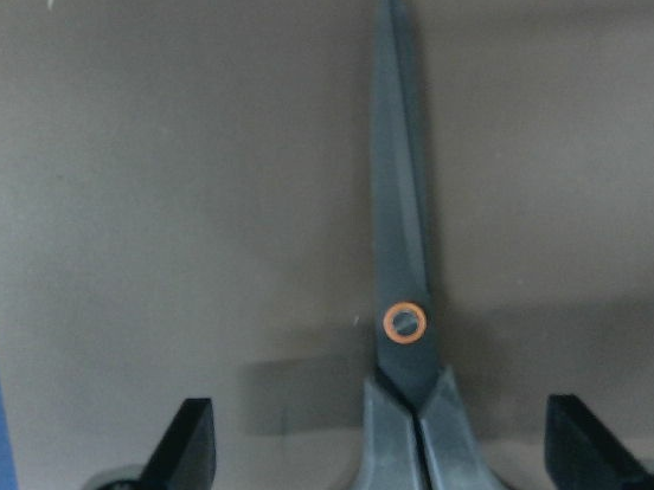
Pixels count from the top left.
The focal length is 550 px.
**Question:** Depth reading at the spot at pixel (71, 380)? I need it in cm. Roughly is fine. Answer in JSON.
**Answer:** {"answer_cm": 15}

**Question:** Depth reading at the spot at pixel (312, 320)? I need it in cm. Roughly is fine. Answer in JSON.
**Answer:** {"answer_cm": 15}

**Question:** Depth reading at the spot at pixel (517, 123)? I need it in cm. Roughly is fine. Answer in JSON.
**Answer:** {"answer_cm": 14}

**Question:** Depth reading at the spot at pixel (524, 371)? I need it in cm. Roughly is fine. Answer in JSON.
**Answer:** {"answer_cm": 15}

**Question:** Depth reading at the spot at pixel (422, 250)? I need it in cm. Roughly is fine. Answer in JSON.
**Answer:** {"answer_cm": 14}

